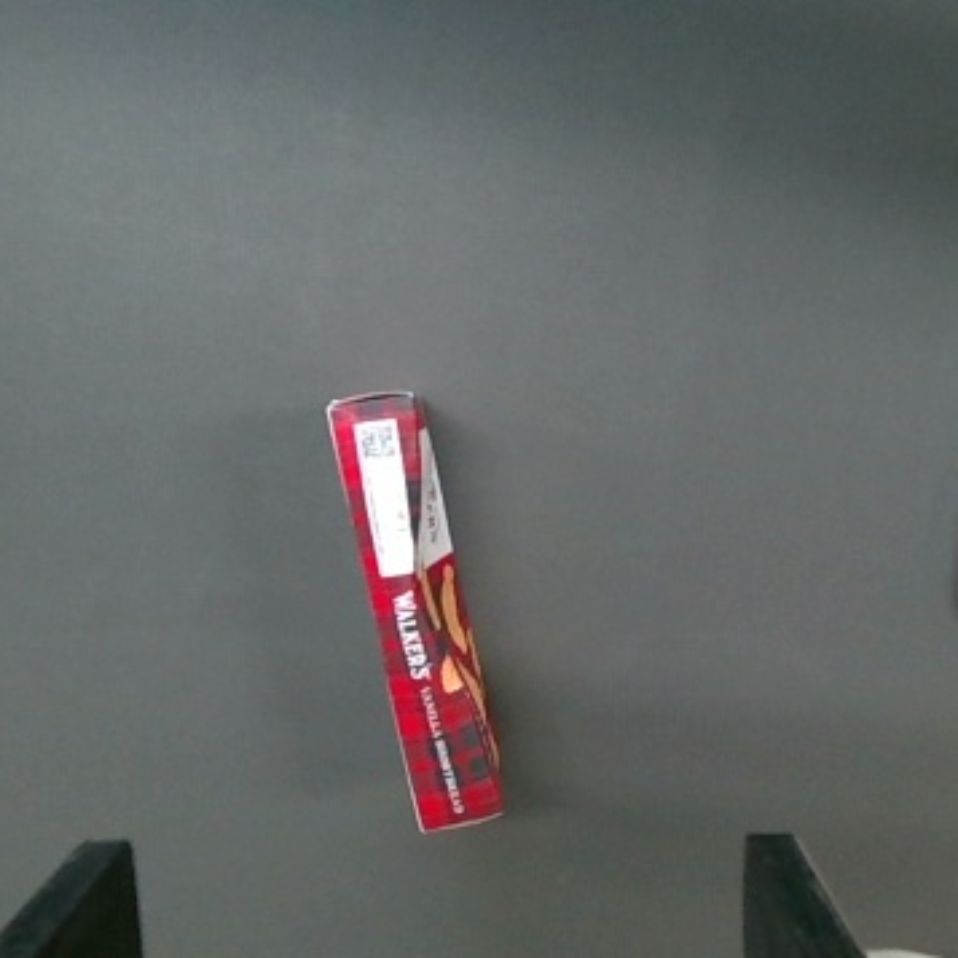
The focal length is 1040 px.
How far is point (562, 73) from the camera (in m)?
0.568
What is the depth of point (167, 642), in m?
0.594
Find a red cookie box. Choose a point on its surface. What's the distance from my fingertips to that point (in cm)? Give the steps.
Where the fingertips would meet: at (432, 843), depth ≈ 16.3 cm
Red cookie box: at (425, 615), depth ≈ 49.4 cm
Ahead = object depth - fingertip depth = 49.4 - 16.3 = 33.1 cm
Right of the fingertips ≈ -2.8 cm
Down from the fingertips ≈ -0.2 cm
Total distance = √(ahead² + right² + down²) = √(33.1² + (-2.8)² + (-0.2)²) = 33.2 cm
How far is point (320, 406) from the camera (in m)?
0.583
